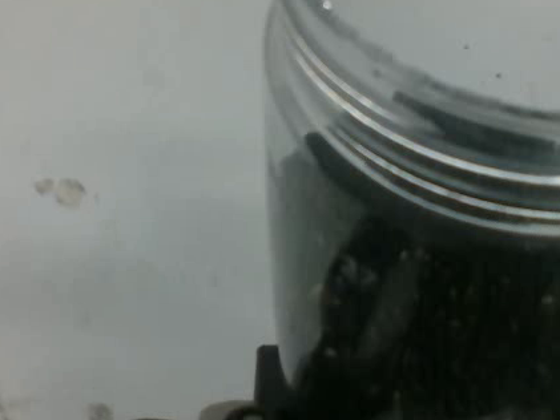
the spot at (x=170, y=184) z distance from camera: 0.33 m
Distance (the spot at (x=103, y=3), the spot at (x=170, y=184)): 0.11 m
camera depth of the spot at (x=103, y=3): 0.39 m
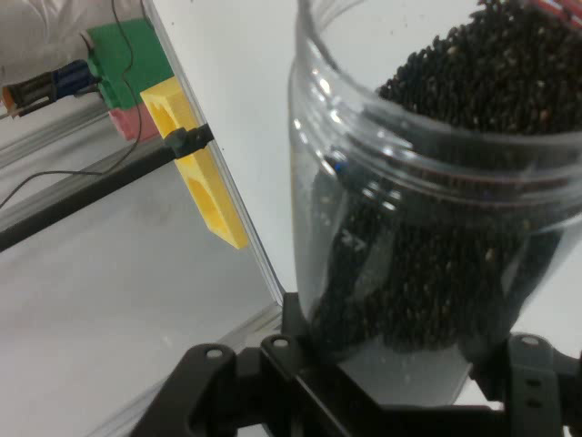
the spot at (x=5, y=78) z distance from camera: 1.66 m
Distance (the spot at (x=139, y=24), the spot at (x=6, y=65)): 0.57 m
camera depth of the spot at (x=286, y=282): 0.80 m
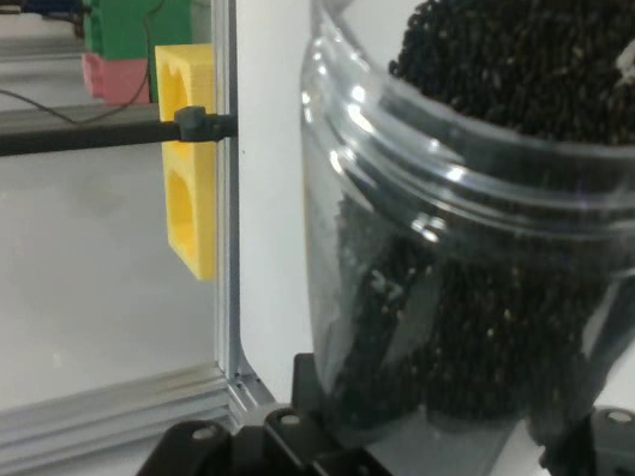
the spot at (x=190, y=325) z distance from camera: 1.19 m
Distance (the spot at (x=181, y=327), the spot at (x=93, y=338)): 0.14 m
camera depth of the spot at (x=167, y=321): 1.20 m
